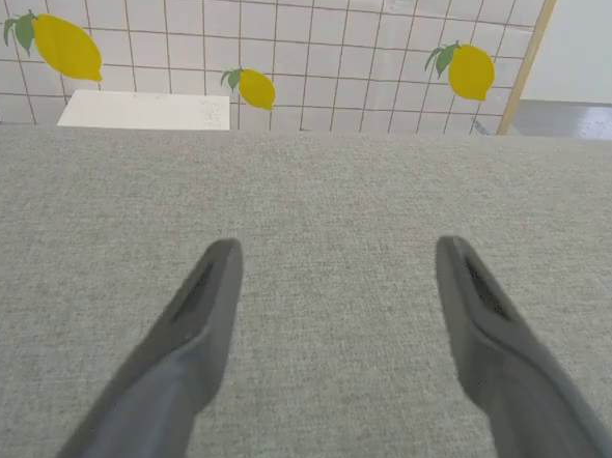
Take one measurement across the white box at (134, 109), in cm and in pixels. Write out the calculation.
Actual size ≈ 22.3 cm
Edge pixels: (64, 107), (230, 114)
Size in pixels = √((230 - 64)² + (114 - 107)²) = 166 px
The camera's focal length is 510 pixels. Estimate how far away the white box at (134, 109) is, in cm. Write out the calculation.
Depth = focal length × actual size / size in pixels = 510 × 22.3 / 166 = 68.5 cm
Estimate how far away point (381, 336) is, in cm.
15.9
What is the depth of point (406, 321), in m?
0.165
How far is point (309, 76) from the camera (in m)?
0.755
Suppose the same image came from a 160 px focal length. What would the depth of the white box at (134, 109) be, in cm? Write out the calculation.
Depth = focal length × actual size / size in pixels = 160 × 22.3 / 166 = 21.5 cm
